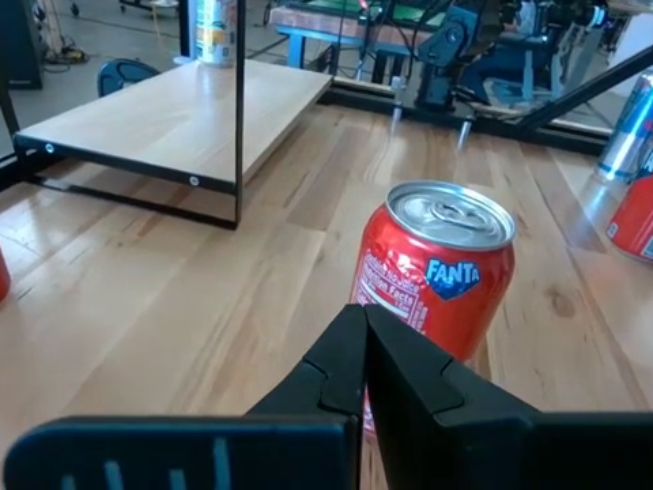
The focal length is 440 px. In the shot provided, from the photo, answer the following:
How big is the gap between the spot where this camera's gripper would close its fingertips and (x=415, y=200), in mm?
93

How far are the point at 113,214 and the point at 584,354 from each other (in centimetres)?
37.8

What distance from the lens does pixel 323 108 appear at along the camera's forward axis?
690 mm

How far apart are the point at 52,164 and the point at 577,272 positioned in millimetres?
499

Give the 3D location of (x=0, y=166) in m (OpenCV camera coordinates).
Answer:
(-0.277, -0.067, 0.371)

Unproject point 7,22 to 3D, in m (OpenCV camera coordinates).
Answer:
(-2.028, -1.415, 2.778)

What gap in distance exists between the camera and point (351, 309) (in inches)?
3.99

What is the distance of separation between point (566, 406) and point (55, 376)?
294 millimetres

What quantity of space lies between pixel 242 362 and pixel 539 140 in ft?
2.00

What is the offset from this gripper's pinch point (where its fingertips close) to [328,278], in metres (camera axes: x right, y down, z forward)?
(-0.008, 0.005, 0.228)

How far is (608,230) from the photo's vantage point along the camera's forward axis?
0.44 m

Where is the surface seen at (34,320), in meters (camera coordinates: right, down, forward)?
(-0.177, 0.046, 0.264)

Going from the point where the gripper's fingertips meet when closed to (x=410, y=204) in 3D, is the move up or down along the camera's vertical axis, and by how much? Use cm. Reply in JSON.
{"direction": "up", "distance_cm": 3.7}

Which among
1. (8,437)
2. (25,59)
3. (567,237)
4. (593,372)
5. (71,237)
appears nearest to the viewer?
(8,437)

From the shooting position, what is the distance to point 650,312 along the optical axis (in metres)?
0.35

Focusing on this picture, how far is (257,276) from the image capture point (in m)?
0.33

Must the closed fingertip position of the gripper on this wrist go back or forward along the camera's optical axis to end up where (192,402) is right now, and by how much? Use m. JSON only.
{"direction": "forward", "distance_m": 0.123}

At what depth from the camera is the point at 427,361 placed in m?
0.07

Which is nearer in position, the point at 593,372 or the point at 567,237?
the point at 593,372

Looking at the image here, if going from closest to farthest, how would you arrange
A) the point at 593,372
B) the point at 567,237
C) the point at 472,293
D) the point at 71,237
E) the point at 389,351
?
the point at 389,351 → the point at 472,293 → the point at 593,372 → the point at 71,237 → the point at 567,237

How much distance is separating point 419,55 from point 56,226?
1.778ft

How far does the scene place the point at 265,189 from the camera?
44.2cm

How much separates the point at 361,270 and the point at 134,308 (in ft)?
0.56

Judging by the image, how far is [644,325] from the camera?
1.110 ft

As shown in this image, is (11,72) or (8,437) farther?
(11,72)

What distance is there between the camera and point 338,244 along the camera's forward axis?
0.38m
